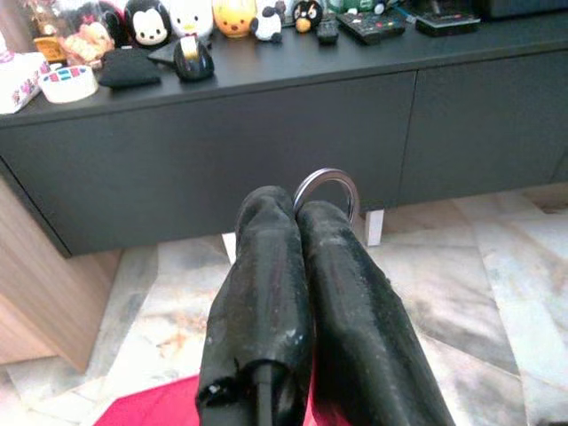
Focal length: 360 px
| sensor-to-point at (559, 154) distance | 819 millimetres |
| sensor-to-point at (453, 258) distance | 998 millimetres |
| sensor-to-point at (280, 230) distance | 70 millimetres |
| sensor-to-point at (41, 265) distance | 748 millimetres |
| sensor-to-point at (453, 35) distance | 723 millimetres |
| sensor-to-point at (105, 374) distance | 843 millimetres |
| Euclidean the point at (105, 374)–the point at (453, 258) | 947 millimetres |
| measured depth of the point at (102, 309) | 950 millimetres |
